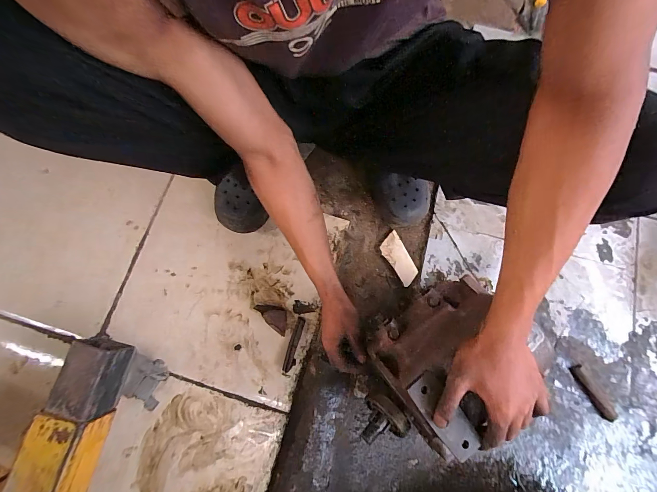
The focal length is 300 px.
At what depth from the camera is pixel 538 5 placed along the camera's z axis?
762 millimetres

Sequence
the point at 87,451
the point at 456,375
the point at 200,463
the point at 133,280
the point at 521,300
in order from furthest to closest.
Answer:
1. the point at 133,280
2. the point at 200,463
3. the point at 87,451
4. the point at 456,375
5. the point at 521,300

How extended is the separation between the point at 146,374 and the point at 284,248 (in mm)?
327

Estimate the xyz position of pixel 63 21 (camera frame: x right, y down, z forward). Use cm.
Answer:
(-17.9, -15.2, 20.1)

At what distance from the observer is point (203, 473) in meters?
0.535

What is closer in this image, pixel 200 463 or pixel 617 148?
pixel 617 148

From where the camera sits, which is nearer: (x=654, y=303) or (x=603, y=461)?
(x=603, y=461)

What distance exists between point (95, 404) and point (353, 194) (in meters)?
0.566

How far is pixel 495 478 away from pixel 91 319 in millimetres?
827

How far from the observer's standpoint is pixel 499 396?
329mm

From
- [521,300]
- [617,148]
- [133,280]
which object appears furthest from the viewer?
[133,280]

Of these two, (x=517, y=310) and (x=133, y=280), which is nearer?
(x=517, y=310)

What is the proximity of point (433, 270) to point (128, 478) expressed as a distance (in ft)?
2.214

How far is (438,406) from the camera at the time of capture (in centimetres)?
35.7

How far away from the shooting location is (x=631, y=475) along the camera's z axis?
0.547 meters

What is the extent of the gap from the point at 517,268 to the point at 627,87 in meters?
0.166

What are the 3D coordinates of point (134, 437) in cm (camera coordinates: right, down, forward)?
(-34.7, 34.2, 53.4)

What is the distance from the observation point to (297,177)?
1.375 feet

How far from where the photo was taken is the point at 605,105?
223 mm

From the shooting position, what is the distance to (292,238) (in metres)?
0.447

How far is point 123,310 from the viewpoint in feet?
1.919

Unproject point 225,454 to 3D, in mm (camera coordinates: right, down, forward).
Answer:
(-187, 381, 545)

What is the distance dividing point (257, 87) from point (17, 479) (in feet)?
1.869
